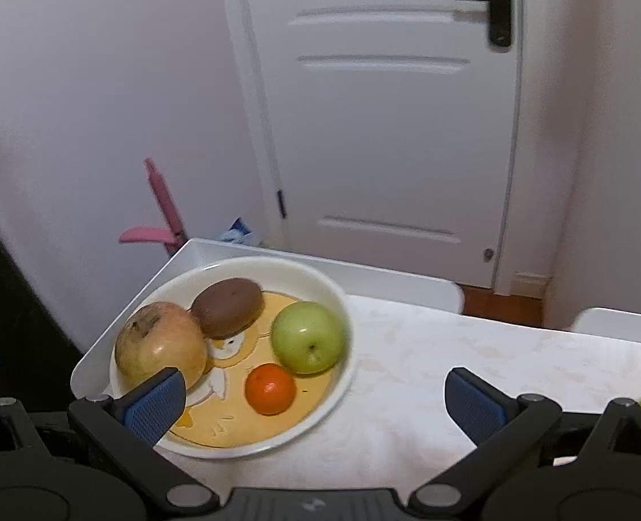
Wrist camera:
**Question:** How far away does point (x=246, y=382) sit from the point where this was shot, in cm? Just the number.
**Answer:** 28.8

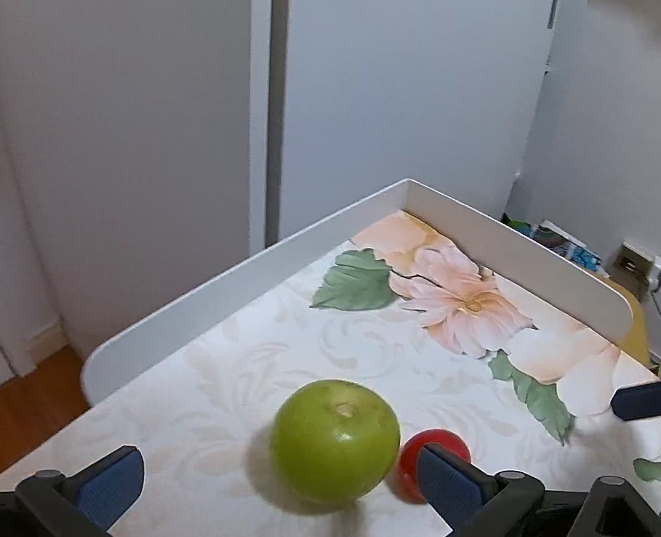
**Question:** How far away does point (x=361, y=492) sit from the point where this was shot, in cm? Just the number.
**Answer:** 16.5

